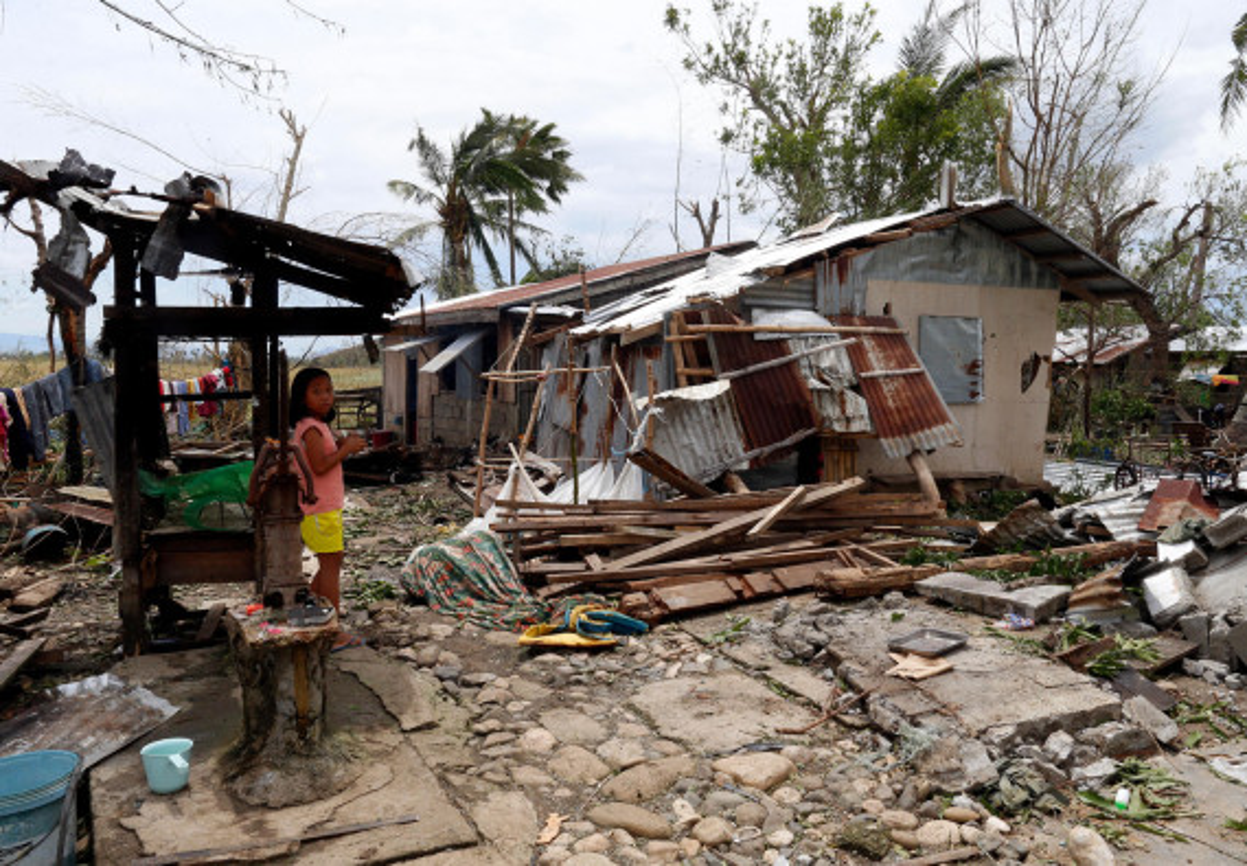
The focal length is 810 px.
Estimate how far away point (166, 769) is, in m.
3.64
